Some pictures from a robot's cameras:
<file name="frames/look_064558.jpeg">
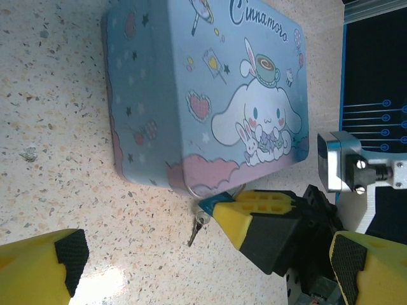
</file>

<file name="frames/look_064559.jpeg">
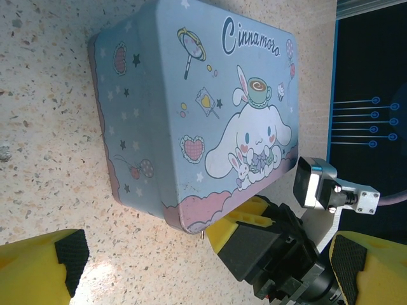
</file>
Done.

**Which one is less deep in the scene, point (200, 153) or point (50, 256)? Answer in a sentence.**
Point (50, 256) is in front.

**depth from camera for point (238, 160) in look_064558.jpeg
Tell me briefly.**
Roughly 6.4 inches.

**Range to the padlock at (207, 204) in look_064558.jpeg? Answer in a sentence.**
That's 9.0 inches.

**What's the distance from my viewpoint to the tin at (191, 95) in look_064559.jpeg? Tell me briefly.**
Roughly 5.4 inches.

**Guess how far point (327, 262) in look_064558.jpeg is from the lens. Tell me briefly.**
About 7.2 inches.

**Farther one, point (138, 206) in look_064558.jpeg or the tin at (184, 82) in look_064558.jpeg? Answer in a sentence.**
Point (138, 206) in look_064558.jpeg is the farther one.

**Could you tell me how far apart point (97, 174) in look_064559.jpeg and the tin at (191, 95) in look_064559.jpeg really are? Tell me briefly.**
Approximately 3.5 inches.

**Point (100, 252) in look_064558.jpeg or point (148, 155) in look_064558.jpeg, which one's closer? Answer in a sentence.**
Point (148, 155) in look_064558.jpeg is nearer the lens.

